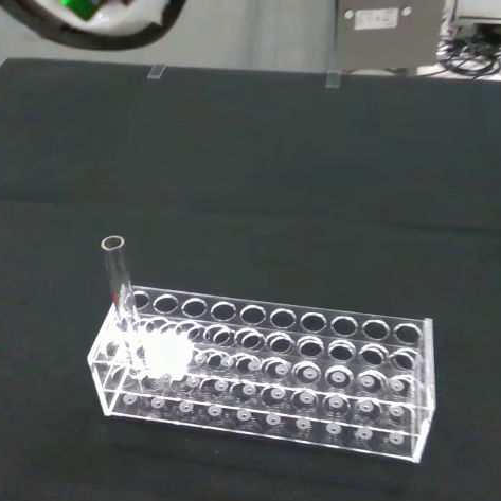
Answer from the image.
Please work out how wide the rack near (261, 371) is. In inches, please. 4.1 in.
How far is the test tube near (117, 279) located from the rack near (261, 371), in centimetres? 13.8 cm.
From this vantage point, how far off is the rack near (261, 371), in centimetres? 51.5 cm.
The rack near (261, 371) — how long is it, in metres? 0.248 m.
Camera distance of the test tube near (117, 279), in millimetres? 468 mm.
